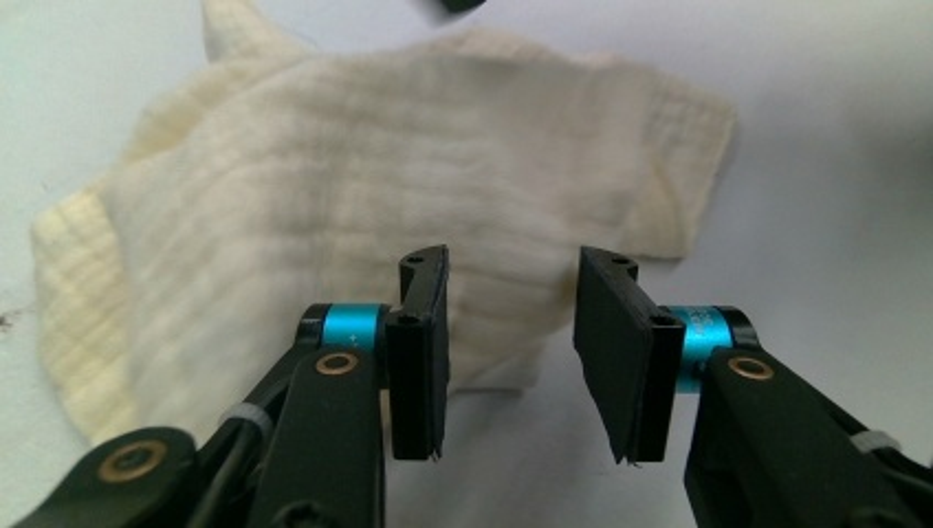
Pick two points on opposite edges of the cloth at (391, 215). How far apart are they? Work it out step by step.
True span ≈ 22.4 cm
Endpoints: (35, 223), (702, 209)
Span in the image = sqrt((702 - 35)^2 + (223 - 209)^2) = 667 px
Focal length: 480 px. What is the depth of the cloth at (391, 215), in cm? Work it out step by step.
Distance from the camera = focal length * true span / span in the image = 480 * 22.4 / 667 = 16.1 cm
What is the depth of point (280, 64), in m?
0.170
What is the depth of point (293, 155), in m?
0.150
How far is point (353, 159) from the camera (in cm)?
16.3
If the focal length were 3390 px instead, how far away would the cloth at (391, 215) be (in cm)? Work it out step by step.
Distance from the camera = focal length * true span / span in the image = 3390 * 22.4 / 667 = 113.8 cm
